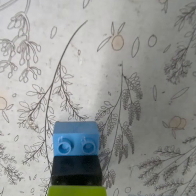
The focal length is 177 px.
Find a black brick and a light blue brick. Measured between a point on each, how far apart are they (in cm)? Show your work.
Black brick: pixel (76, 169), depth ≈ 11.5 cm
Light blue brick: pixel (76, 141), depth ≈ 12.1 cm
Difference in the image plane ≈ 1.7 cm
Depth difference = 12.1 - 11.5 = 0.6 cm
Total distance = √(difference in the image plane² + depth difference²) = √(1.7² + 0.6²) = 1.8 cm
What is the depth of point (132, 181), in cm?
15.9
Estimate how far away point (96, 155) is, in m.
0.125
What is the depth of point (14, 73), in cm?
12.1
